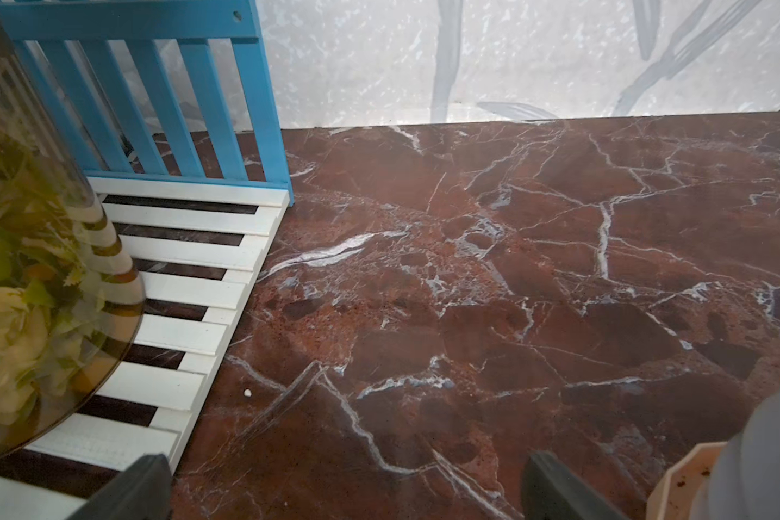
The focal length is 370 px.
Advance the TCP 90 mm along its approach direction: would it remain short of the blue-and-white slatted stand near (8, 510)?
No
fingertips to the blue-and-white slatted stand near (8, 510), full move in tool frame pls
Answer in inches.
Left: 6 in, down: 3 in and forward: 1 in
